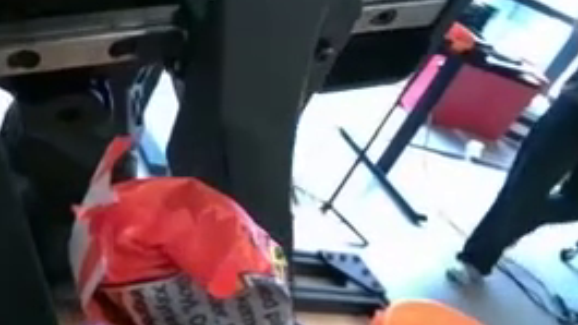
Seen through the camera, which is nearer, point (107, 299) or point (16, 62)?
point (107, 299)

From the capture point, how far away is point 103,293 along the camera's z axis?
0.258 ft

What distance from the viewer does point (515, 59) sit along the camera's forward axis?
3.291m

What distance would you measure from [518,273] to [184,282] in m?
3.661

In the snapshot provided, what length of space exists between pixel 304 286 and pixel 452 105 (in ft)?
13.670

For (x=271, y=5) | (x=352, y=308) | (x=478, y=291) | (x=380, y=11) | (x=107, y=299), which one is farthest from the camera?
(x=478, y=291)

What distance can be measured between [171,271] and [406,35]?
11.7 centimetres

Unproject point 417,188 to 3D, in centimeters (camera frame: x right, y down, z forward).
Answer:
(64.3, 14.5, 380.1)

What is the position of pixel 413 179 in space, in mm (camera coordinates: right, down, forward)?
(630, 101, 3857)

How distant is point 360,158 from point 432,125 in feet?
4.051

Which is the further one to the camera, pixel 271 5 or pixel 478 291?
pixel 478 291

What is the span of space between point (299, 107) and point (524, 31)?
18.203 feet

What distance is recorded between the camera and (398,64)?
0.623ft

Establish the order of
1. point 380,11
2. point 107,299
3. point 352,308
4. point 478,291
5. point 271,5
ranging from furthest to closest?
point 478,291
point 352,308
point 380,11
point 271,5
point 107,299

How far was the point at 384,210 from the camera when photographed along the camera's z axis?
340.7cm

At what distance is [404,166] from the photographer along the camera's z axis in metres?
3.990

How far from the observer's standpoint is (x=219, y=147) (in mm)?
124

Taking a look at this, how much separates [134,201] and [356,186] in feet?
11.258

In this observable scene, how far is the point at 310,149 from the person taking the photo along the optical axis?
357.2 centimetres

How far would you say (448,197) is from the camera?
393.5 cm

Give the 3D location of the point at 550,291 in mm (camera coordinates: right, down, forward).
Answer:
(1215, 618, 3524)

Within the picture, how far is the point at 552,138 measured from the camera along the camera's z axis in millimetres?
2974
